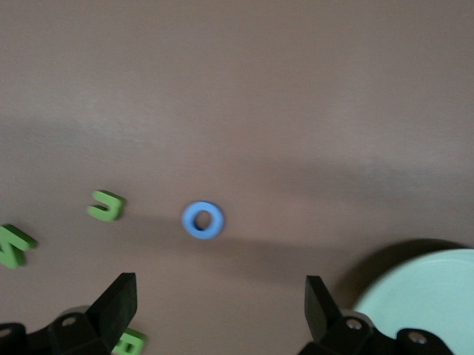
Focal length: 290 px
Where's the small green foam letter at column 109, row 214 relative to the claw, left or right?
left
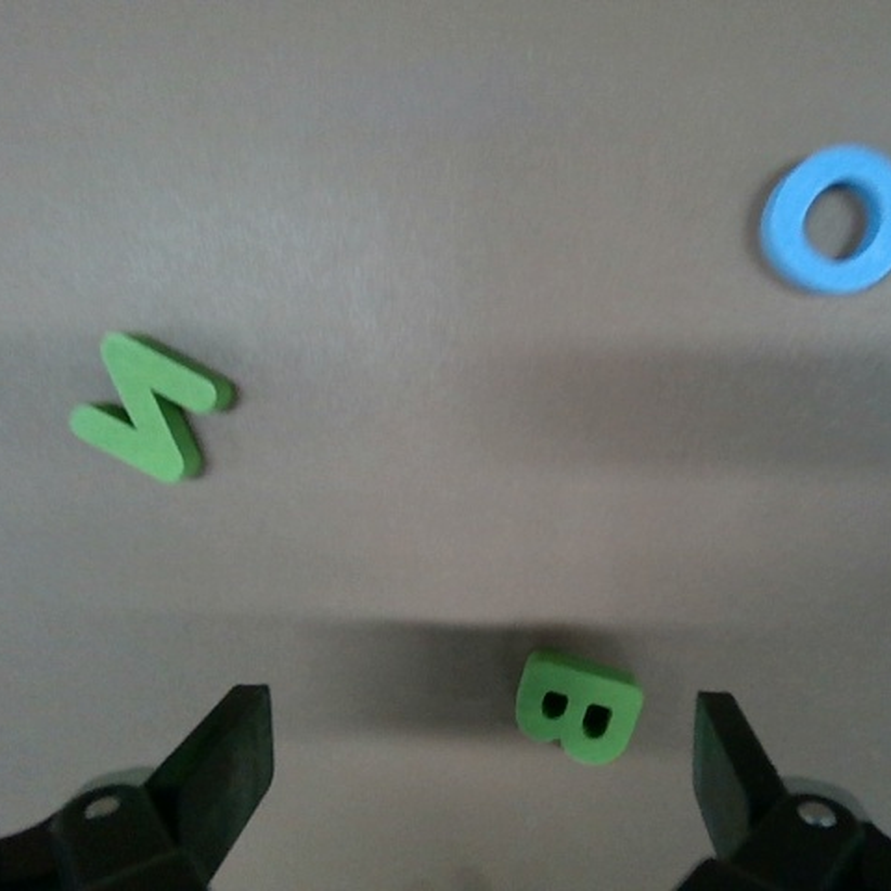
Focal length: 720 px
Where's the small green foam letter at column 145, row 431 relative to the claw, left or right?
left
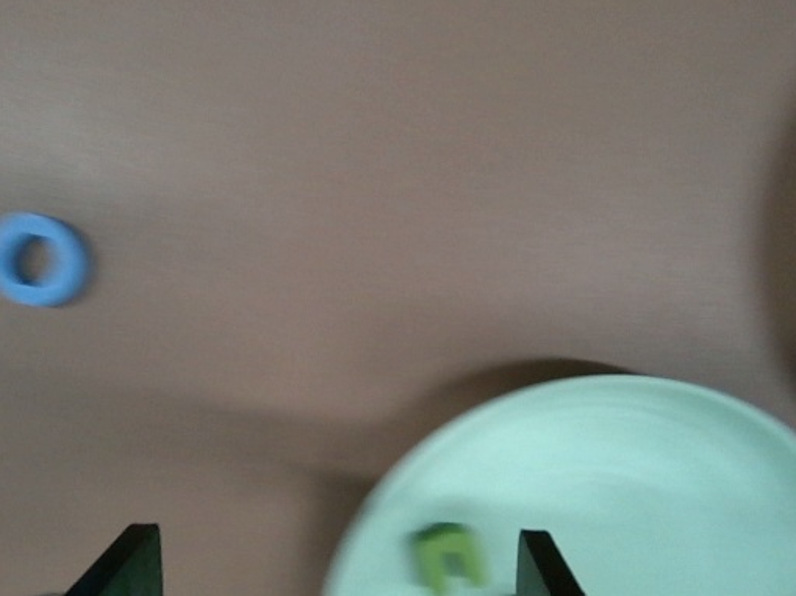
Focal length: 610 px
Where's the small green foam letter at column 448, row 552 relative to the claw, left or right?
right
